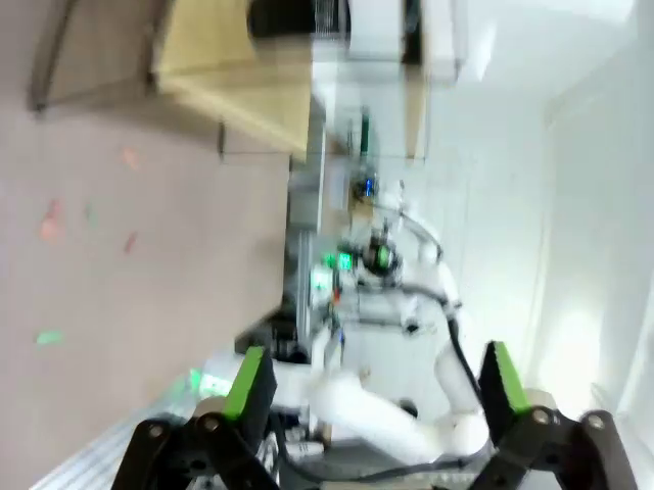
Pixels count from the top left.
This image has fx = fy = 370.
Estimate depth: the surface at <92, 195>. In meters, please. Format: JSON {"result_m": 0.359}
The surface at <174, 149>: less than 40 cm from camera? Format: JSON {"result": false}
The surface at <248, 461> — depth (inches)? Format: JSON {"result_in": 3.2}
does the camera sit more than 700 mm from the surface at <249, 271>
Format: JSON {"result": true}
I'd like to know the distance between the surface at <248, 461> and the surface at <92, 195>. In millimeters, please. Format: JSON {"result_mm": 388}
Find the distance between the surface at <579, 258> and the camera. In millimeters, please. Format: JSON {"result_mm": 2327}
